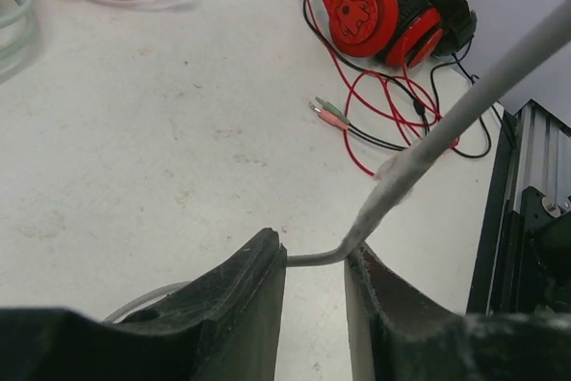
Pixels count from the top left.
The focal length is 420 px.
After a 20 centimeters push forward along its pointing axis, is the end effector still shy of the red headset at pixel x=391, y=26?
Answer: Yes
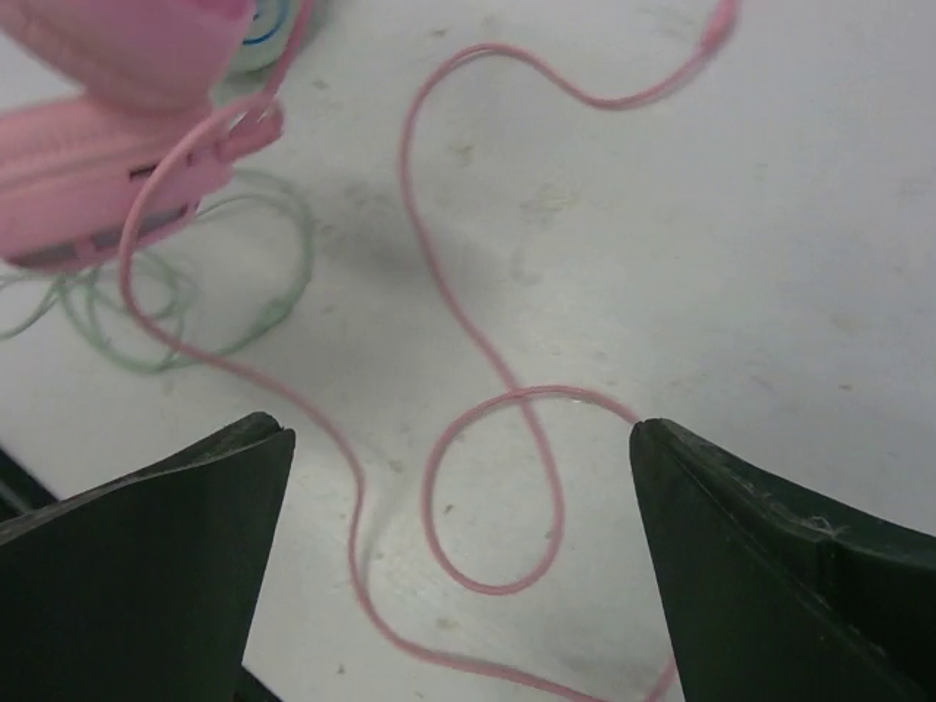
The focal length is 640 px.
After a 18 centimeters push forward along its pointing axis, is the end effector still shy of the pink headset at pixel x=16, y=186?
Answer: No
